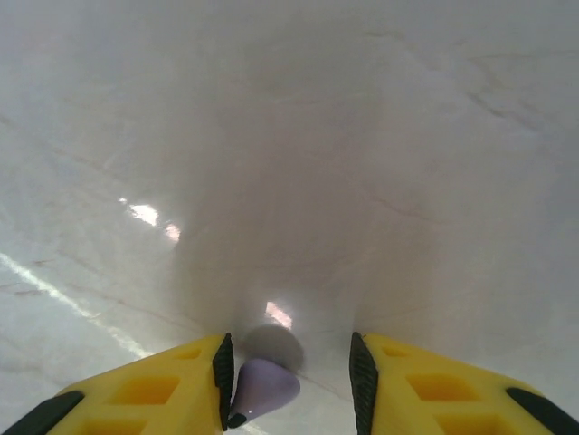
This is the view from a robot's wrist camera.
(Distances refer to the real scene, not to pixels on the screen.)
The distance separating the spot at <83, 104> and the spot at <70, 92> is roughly 0.3 centimetres.
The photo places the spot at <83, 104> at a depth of 7.5 centimetres.
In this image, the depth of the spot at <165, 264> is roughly 8.8 centimetres.
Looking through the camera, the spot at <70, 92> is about 7.5 centimetres away.
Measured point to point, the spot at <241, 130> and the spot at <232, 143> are 0.3 centimetres apart.
